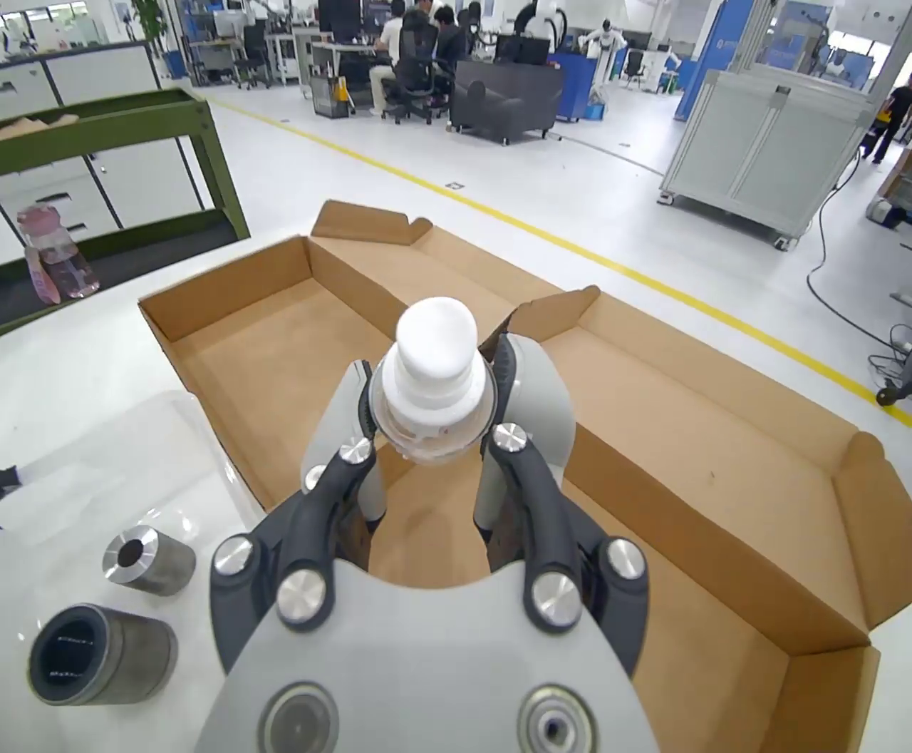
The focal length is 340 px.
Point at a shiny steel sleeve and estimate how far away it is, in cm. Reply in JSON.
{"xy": [148, 559], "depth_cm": 21.5}
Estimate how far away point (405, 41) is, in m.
3.432
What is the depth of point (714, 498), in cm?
24.1
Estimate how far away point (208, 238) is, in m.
0.969
